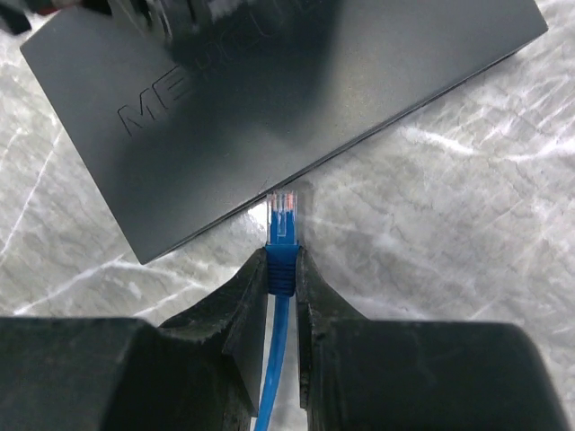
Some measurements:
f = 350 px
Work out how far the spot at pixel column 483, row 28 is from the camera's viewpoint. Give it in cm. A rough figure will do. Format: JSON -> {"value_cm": 10}
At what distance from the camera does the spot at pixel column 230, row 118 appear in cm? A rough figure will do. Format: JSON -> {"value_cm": 12}
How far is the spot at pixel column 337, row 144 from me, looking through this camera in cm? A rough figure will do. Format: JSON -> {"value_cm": 12}
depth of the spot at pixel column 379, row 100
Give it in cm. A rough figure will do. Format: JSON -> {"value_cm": 11}
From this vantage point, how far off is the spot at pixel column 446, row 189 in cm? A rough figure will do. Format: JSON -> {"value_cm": 14}
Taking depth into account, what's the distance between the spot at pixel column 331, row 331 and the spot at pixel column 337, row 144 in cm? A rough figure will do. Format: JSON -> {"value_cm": 9}
